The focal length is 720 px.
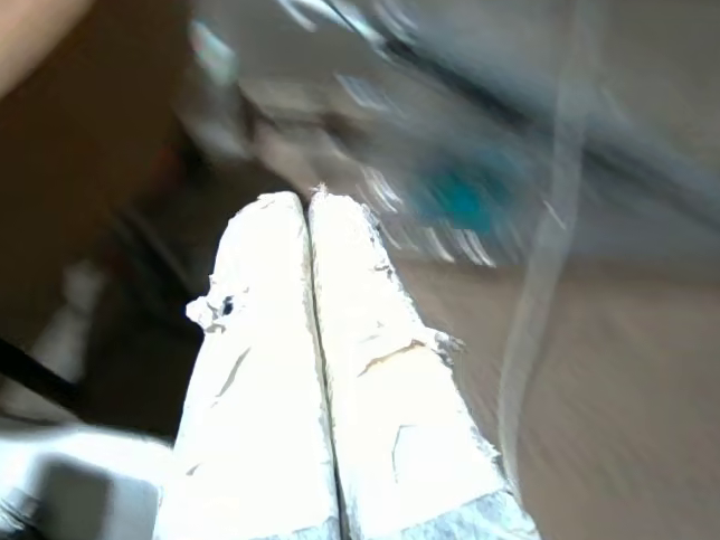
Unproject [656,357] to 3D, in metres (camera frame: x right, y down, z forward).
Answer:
(0.325, 0.097, 0.872)

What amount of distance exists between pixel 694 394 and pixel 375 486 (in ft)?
2.84

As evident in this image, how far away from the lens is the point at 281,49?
823 mm

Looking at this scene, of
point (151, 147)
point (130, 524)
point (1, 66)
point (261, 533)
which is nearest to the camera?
point (261, 533)

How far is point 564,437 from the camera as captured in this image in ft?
2.81

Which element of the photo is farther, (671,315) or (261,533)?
(671,315)

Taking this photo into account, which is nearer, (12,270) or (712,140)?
(12,270)

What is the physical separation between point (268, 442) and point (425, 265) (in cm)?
86.5

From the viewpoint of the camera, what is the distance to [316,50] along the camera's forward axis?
2.670 ft

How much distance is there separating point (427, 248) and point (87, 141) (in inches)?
22.48

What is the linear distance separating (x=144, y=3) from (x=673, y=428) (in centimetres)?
71.7

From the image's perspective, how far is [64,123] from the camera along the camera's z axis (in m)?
0.37

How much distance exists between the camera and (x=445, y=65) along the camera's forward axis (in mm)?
783

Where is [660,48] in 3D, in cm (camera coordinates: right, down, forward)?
(27.3, -20.6, 71.9)

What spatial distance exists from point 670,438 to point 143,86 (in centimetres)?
69.2

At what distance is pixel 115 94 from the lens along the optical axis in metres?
0.39

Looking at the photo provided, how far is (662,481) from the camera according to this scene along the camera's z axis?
0.83 metres

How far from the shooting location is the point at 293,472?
74 millimetres

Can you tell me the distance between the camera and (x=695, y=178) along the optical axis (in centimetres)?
82.3

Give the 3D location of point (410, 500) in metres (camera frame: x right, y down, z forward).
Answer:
(0.005, 0.022, 0.072)

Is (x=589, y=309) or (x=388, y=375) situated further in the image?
(x=589, y=309)

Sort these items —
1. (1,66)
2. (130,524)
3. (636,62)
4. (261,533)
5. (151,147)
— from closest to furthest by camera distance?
(261,533) → (1,66) → (151,147) → (130,524) → (636,62)

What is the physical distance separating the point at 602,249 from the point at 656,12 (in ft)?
0.91
